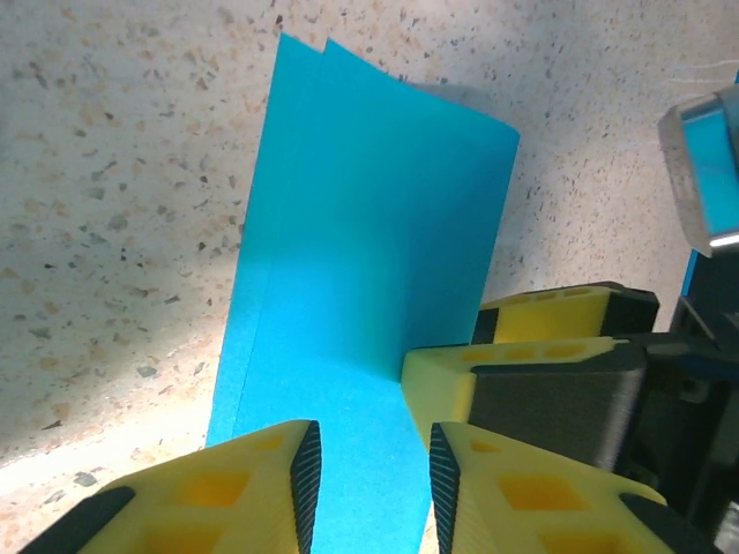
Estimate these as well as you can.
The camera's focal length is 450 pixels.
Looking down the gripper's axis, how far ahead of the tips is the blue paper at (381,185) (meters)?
around 0.068 m
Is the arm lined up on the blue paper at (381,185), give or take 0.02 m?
no
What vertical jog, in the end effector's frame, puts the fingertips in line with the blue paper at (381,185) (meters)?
up: 0.035 m
